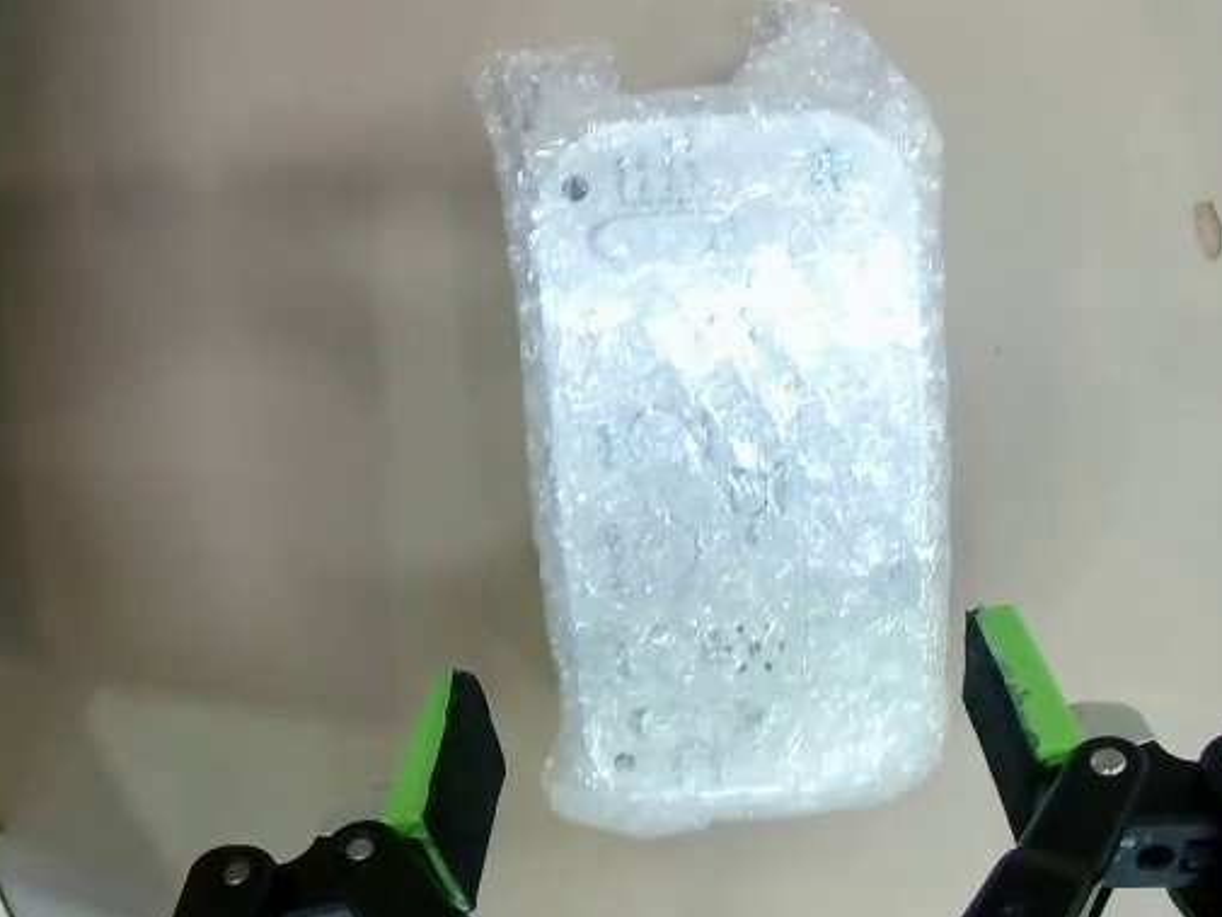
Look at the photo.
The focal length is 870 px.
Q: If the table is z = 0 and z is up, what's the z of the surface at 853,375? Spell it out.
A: Five centimetres.
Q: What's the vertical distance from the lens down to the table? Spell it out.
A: Twenty-one centimetres.
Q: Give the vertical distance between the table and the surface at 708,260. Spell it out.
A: Five centimetres.
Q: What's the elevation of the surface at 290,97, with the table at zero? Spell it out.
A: Zero centimetres.
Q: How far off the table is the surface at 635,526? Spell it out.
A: Five centimetres.
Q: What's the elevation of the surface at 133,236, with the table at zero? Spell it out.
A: Zero centimetres.
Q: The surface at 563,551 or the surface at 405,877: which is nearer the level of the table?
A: The surface at 563,551.
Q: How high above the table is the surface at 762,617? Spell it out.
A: Five centimetres.
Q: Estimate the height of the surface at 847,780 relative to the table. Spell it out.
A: Five centimetres.
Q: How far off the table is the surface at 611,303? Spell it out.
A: Five centimetres.
